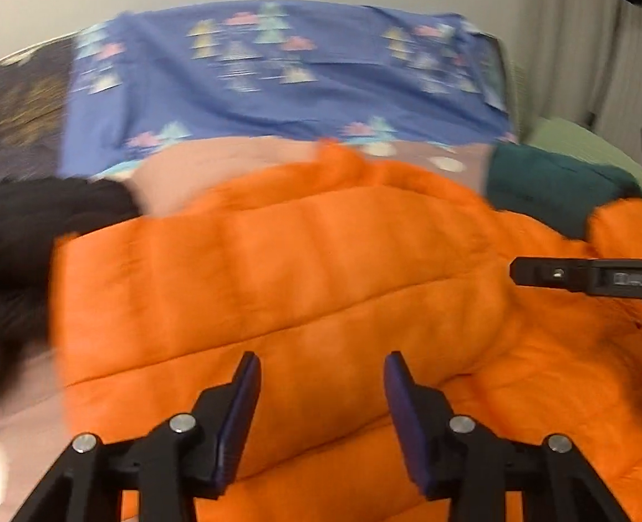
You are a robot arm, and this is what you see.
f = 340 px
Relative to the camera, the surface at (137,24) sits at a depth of 29.3 inches.
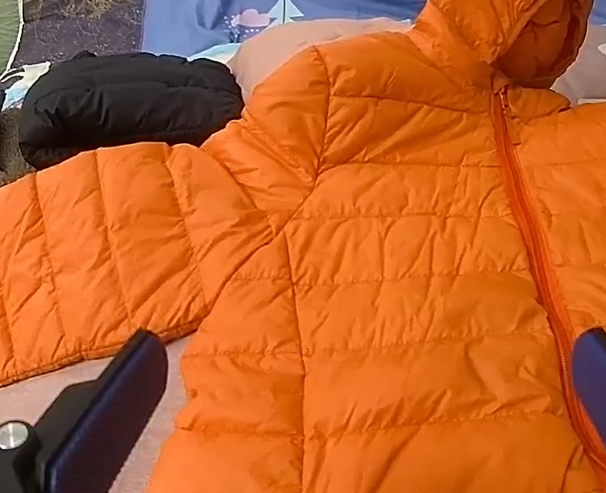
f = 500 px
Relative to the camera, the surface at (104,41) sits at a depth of 44.0 inches.
